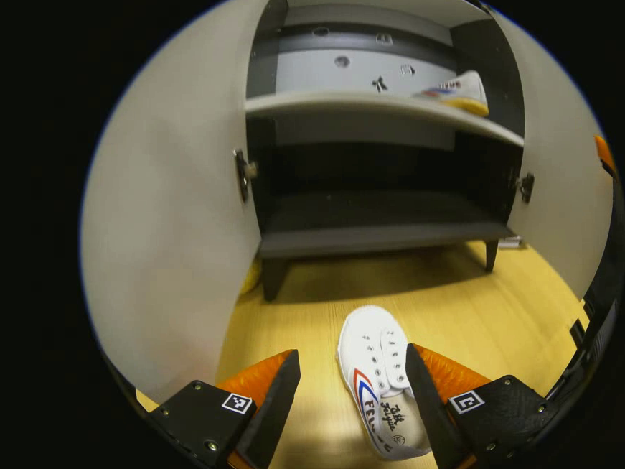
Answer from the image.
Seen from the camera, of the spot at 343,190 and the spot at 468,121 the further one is the spot at 343,190.
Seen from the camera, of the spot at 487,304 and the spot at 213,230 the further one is the spot at 487,304.
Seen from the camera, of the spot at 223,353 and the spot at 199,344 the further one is the spot at 223,353.
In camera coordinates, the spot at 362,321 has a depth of 26.6 cm.
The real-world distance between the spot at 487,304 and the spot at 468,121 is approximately 36.2 cm.
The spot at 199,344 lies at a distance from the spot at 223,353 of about 15.4 cm.
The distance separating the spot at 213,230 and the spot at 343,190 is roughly 37.3 cm.
